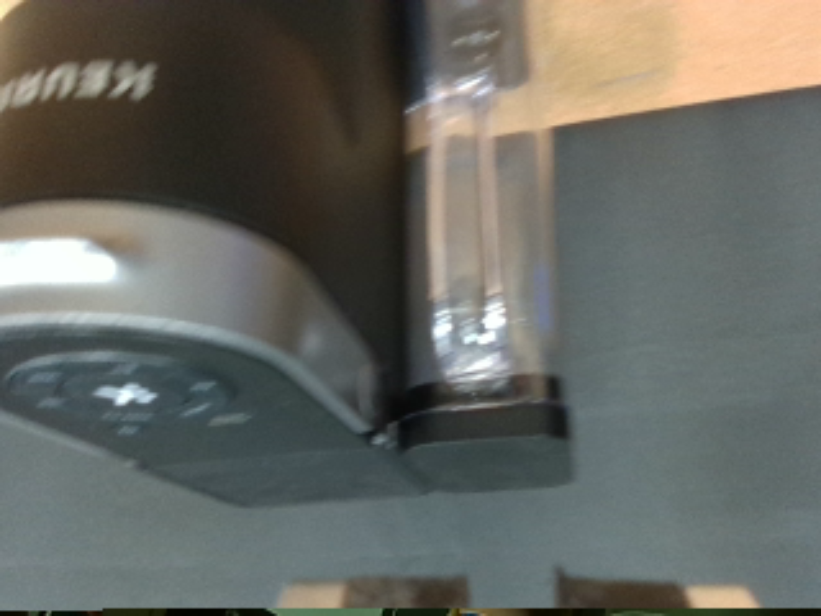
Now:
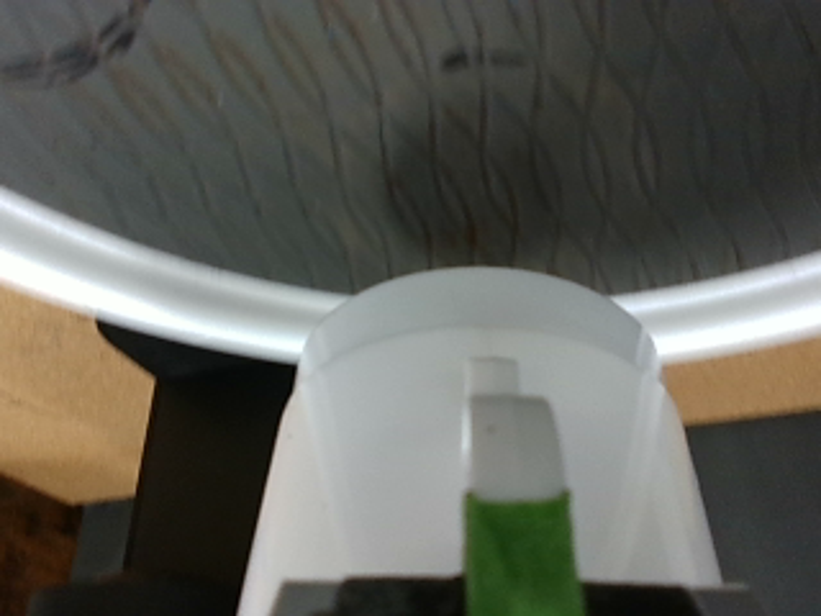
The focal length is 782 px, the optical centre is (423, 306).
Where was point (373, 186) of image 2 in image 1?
out of view
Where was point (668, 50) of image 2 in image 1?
out of view
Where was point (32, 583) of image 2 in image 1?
out of view
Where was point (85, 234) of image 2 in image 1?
out of view
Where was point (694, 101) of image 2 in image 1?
out of view
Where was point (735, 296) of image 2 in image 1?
out of view
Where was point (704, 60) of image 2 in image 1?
out of view
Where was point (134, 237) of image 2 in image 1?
out of view
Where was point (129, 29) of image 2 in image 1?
out of view
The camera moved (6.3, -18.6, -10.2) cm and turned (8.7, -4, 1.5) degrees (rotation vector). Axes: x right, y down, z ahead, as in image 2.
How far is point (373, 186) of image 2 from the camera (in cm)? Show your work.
In image 1: out of view, so can't triangulate
Depth by eye: about 16.4 cm
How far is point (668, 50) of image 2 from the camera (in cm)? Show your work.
In image 1: out of view, so can't triangulate
Depth by eye: about 13.5 cm
